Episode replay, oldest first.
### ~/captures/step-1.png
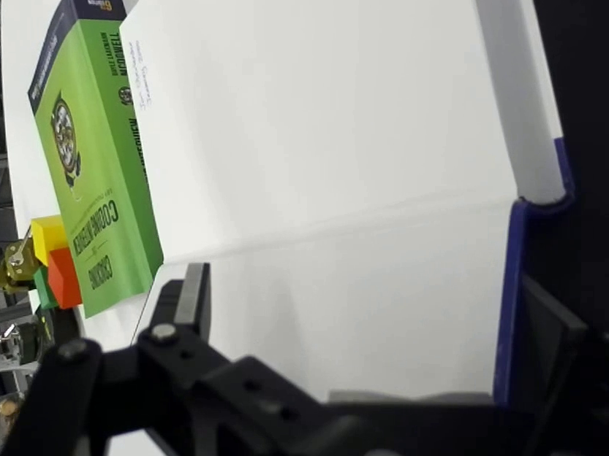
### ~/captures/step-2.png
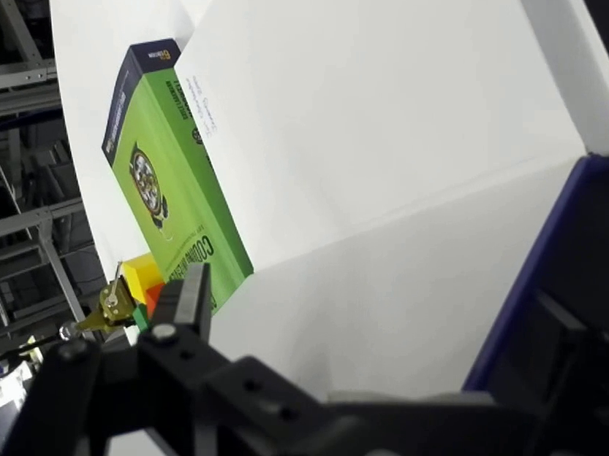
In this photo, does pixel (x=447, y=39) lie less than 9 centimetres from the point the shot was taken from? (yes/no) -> no
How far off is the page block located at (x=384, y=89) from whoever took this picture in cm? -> 23.6 centimetres.
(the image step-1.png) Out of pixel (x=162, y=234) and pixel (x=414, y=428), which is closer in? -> Pixel (x=414, y=428) is nearer.
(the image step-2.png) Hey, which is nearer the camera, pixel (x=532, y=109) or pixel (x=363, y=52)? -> Pixel (x=532, y=109), by the look of it.
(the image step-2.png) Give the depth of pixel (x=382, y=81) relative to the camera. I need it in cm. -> 23.6 centimetres.
